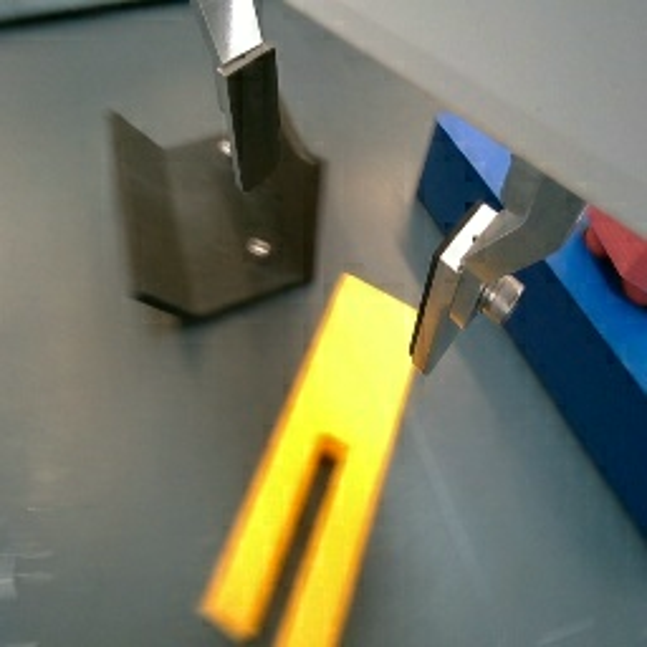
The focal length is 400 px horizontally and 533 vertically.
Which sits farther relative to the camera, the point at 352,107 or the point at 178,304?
the point at 352,107

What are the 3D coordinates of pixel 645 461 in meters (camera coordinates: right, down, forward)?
(0.161, 0.050, 0.191)

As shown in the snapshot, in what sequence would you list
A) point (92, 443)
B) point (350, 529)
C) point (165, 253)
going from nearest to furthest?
1. point (350, 529)
2. point (92, 443)
3. point (165, 253)

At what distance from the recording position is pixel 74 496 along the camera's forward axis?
0.193 meters

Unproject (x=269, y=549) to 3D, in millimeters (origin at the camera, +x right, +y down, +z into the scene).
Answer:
(-20, 74, 171)

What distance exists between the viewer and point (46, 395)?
0.213 m

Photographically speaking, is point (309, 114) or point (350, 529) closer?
point (350, 529)

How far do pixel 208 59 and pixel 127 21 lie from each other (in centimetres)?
8.9

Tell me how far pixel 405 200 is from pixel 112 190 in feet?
0.696

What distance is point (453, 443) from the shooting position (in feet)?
0.713

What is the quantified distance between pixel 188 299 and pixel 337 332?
9.0 cm

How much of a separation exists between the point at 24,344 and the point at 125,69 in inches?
8.17

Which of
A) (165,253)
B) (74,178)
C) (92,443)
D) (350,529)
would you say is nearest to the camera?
(350,529)

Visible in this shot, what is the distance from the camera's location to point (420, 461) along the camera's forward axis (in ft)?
0.696

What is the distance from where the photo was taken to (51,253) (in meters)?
0.252

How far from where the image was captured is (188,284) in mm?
239

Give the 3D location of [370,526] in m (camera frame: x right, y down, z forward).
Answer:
(0.027, 0.076, 0.196)

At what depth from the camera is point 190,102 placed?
1.066 feet

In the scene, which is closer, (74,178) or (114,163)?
(114,163)

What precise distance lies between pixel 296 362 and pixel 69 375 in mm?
128

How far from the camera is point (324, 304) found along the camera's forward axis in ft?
0.822

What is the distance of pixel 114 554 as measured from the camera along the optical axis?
0.184 m

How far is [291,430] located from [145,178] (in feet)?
0.525
